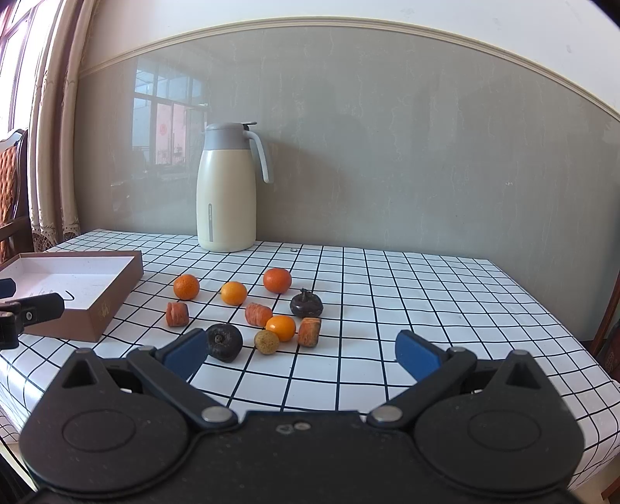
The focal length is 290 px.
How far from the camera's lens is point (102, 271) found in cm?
45.0

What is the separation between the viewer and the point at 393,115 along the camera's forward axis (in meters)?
0.582

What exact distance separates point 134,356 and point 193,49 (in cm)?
81.8

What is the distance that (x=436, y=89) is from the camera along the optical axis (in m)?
0.542

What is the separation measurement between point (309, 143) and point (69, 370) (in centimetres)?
65.5

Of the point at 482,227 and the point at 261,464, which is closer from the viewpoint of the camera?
the point at 261,464

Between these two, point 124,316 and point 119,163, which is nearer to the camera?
point 124,316

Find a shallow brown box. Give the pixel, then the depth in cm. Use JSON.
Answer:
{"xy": [77, 286], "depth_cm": 39.6}

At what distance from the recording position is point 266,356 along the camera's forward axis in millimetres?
304

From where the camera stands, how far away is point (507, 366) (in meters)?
0.069

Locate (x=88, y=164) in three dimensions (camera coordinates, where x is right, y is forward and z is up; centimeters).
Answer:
(-71.2, 71.4, 32.8)

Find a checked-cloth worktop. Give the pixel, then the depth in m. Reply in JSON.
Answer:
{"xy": [387, 294], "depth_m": 0.457}

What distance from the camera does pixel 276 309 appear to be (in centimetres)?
40.4

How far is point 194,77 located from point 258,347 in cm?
69.4

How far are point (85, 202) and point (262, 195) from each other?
2.122 ft

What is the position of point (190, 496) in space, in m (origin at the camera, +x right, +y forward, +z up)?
(-0.019, 0.033, -0.038)

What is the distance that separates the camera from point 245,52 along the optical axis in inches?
22.35

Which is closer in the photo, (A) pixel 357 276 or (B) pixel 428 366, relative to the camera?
(B) pixel 428 366

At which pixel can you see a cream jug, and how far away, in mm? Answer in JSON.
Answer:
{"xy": [226, 193], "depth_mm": 563}

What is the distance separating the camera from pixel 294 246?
26.39 inches
